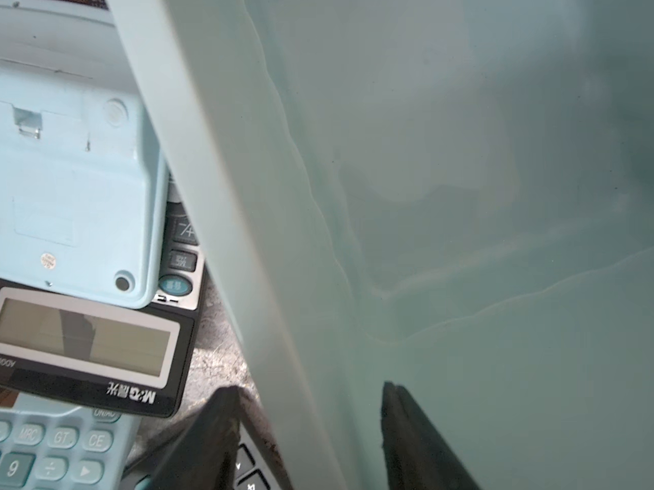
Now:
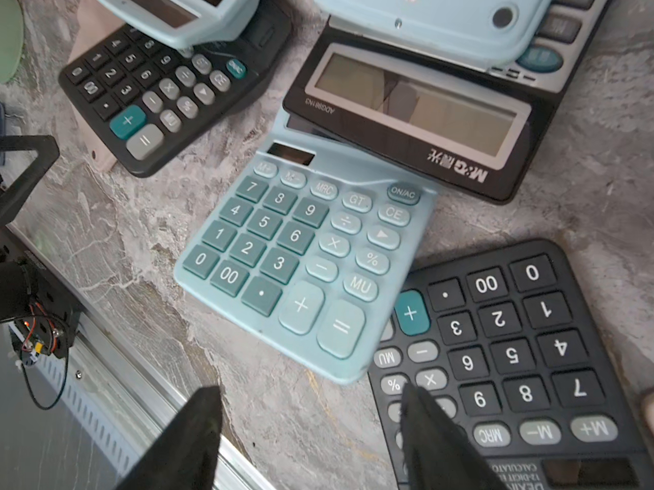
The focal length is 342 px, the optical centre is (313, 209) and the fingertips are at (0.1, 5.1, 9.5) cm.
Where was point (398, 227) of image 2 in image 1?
[101, 455]
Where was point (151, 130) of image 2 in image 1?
out of view
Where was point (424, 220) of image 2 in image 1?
[125, 436]
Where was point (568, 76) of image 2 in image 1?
[199, 297]
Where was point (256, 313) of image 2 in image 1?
out of view
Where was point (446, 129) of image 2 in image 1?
[119, 359]
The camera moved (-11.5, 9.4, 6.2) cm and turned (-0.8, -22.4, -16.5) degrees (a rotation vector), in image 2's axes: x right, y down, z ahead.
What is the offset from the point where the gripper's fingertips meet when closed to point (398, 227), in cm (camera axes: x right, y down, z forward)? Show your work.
Match in image 1: (101, 455)
Lens distortion: small
Corrected for the turn = (101, 455) rotated by (0.8, 22.4, 16.5) degrees = (209, 367)
Shift in x = 209 − 398 = -189 px
Pixels from centre = 209 − 313 = -104 px
Depth = (focal length × move right − pixels from centre × move ahead) ÷ shift = (342 × (-11.5) − (-104) × 6.2) ÷ (-189) = (-3933 − (-644.8)) ÷ (-189) = -3288.2 ÷ (-189) = 17.4 cm
Right of the camera = (x − centre x) × depth ÷ focal length = (398 − 313) × 17.4 ÷ 342 = 4.3 cm
Down from the camera = (y − centre y) × depth ÷ focal length = (227 − 209) × 17.4 ÷ 342 = 0.9 cm
From the fingertips = (right, down, depth) − fingertips = (4.3, 0.9, 17.4) − (0.1, 5.1, 9.5) = (4.2, -4.2, 7.9) cm
Between the fingers? no
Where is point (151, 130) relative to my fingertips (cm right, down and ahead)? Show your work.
Match in image 1: out of view, so can't triangulate
Depth ≈ 22.5 cm
Right of the camera ≈ -10.6 cm
Down from the camera ≈ -4.9 cm
From the fingertips = (right, down, depth) − fingertips = (-10.6, -4.9, 22.5) − (0.1, 5.1, 9.5) = (-10.7, -10.0, 13.0) cm
Between the fingers? no
